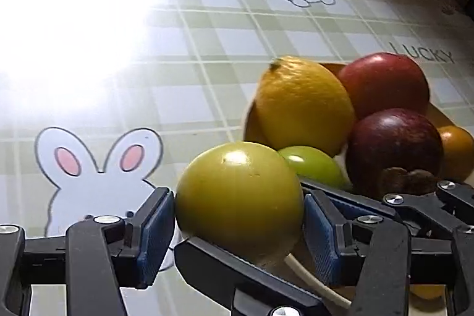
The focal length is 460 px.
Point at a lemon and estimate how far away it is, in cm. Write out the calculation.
Pixel: (302, 103)
Edges: (254, 98), (354, 112)
Span in pixels = sqrt((354 - 254)^2 + (112 - 98)^2) = 101 px
Physical span ≈ 5.8 cm
Distance = focal length * physical span / span in pixels = 460 * 5.8 / 101 = 26.4 cm
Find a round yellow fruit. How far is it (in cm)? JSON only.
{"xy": [240, 198], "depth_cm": 14.4}
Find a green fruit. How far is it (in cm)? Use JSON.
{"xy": [309, 162], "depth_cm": 22.8}
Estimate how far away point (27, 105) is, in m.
0.253
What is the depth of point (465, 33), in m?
0.521
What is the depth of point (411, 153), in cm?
23.9
